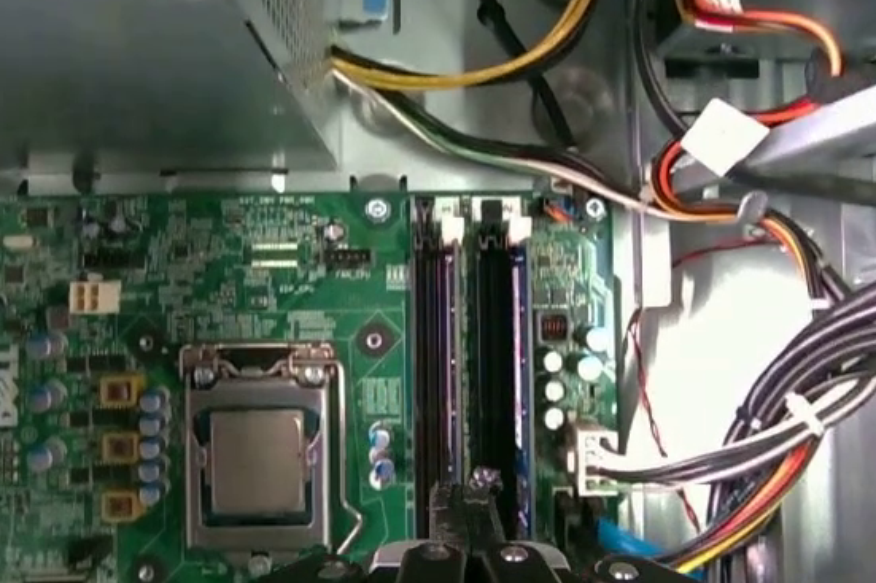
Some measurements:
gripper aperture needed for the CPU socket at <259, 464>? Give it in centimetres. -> I'd estimate 4.5 centimetres.
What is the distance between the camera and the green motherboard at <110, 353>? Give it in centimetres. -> The depth is 20.6 centimetres.
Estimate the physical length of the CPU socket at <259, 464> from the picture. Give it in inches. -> Probably 2.6 inches.
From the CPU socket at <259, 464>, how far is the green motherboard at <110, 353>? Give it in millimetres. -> I'd say 62 millimetres.
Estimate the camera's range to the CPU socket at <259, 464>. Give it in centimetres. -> That's 20.0 centimetres.
